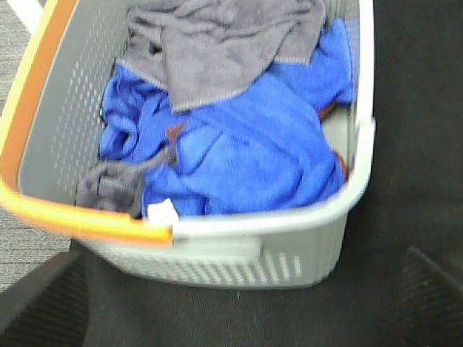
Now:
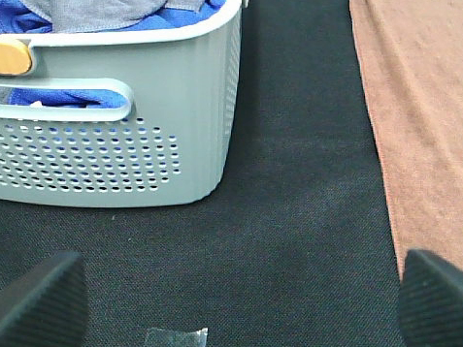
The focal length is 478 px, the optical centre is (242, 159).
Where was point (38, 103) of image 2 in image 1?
[168, 202]
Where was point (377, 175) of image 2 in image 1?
out of view
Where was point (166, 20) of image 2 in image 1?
[276, 78]
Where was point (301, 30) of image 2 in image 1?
[419, 59]
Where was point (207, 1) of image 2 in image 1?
[317, 48]
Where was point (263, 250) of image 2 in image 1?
[384, 341]
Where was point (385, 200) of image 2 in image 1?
out of view
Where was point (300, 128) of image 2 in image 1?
[419, 192]
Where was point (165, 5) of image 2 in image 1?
[274, 60]
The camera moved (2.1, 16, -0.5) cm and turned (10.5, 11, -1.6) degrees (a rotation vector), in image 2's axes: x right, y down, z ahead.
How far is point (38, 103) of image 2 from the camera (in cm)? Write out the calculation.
In image 1: (168, 202)
Lens distortion: small
Corrected for the turn = (168, 202) rotated by (-10.5, -11, 1.6) degrees = (63, 294)
Parallax in y = 294 - 103 = 191 px
Pixels from centre = 294 - 159 = 135 px
Depth = (focal length * move down - pixels from centre * move ahead) / parallax = (478 * 16 - 135 * (-0.5)) / 191 = (7648 - (-67.5)) / 191 = 7715.5 / 191 = 40.4 cm
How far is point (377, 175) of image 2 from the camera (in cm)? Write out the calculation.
In image 1: out of view, so can't triangulate
Depth: about 45.9 cm
